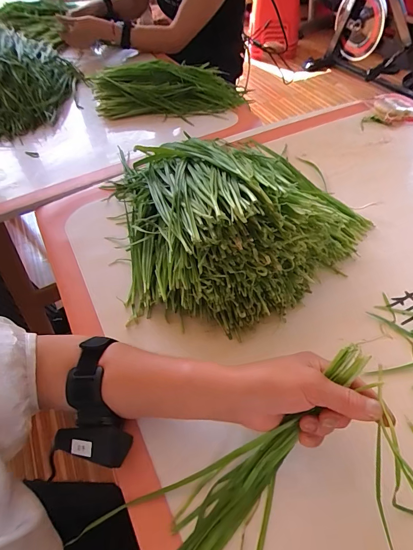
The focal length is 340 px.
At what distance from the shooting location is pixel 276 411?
0.926ft

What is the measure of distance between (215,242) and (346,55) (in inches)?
103.47

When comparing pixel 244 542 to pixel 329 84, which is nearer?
pixel 244 542

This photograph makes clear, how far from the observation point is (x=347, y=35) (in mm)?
2251

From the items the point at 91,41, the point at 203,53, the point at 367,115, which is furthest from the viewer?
the point at 203,53

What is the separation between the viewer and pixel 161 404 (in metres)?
0.31

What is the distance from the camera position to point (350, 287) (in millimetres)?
440

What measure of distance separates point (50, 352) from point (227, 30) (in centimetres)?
103.2

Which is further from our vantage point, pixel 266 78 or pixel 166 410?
pixel 266 78

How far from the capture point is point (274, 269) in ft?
1.25

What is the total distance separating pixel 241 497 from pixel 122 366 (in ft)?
0.51

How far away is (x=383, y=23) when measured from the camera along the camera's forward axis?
2187 millimetres

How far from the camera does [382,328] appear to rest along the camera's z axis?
1.319 ft

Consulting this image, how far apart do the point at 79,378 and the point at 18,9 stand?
1195 millimetres

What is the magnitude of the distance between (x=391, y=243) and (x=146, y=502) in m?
0.43

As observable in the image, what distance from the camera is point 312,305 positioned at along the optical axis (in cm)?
42.6

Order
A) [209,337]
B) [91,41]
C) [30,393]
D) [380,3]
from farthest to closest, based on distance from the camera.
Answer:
[380,3]
[91,41]
[209,337]
[30,393]

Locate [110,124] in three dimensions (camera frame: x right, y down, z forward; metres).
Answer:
(-0.209, -0.328, 0.752)

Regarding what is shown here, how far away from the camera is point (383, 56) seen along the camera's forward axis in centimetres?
224.3

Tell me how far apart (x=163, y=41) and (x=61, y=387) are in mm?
976

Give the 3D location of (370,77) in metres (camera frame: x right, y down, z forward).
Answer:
(1.054, -1.267, 2.211)

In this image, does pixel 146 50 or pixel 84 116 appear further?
pixel 146 50

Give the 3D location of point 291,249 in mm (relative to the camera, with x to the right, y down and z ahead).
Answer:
(92, -28, 373)
